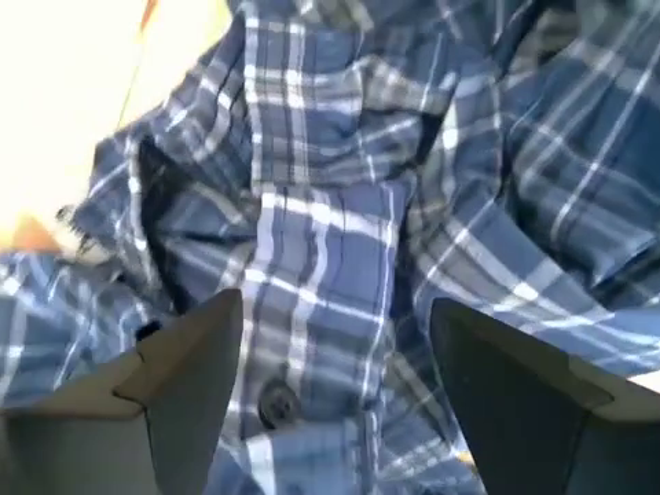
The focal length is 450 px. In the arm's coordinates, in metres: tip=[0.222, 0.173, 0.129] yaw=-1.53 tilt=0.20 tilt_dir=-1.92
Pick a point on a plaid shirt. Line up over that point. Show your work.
Plaid shirt: pixel (410, 151)
Going straight down, the gripper lands at: (300, 245)
Offset right in the picture ~ 0.056 m
Offset up in the picture ~ 0.021 m
Picture right, in the arm's axes = (cos(yaw), sin(yaw)) = (cos(-1.53), sin(-1.53)) = (0.041, -0.999)
Picture up, in the arm's axes = (-sin(yaw), cos(yaw)) = (0.999, 0.041)
Move = offset right * picture right + offset up * picture up = 0.056 * (0.041, -0.999) + 0.021 * (0.999, 0.041) = (0.023, -0.055) m
New position = tip + move = (0.222, 0.173) + (0.023, -0.055) = (0.245, 0.118) m
Length of the move = sqrt(0.023**2 + (-0.055)**2) = 0.060 m
Lined up already (within 0.02 m)? 0.060 >= 0.02, so no
